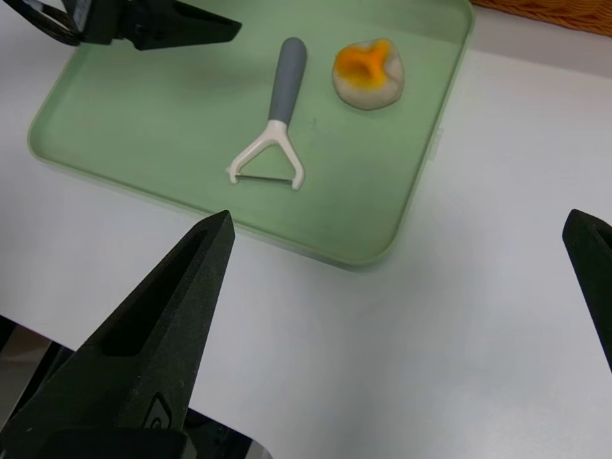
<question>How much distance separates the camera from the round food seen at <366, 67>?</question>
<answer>34.3 centimetres.</answer>
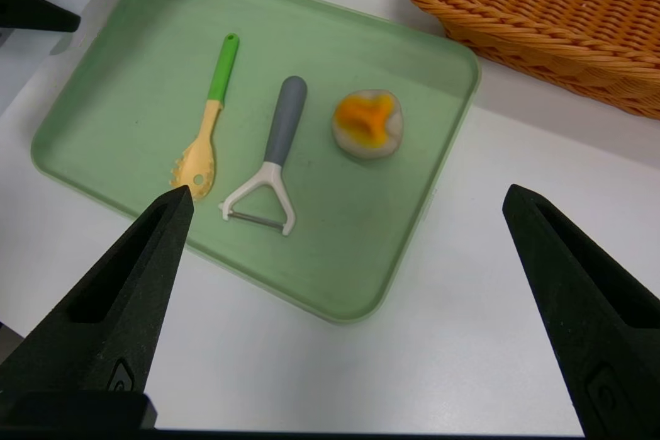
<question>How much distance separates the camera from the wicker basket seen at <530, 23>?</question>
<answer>27.5 centimetres.</answer>
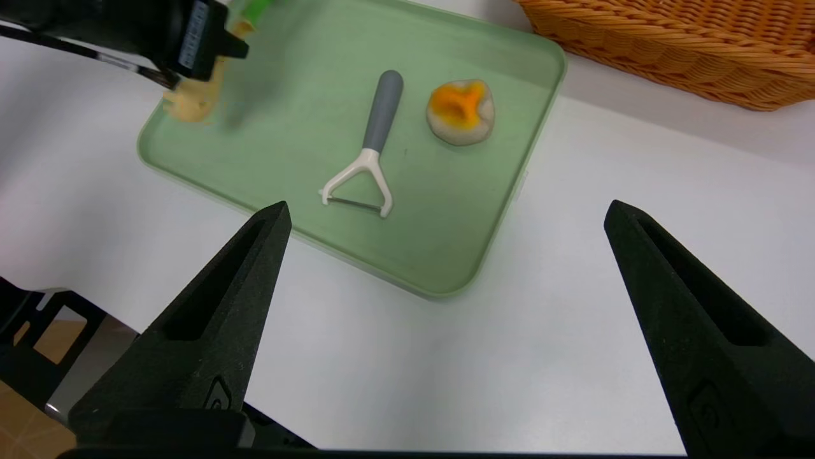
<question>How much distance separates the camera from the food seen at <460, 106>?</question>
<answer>34.6 centimetres.</answer>
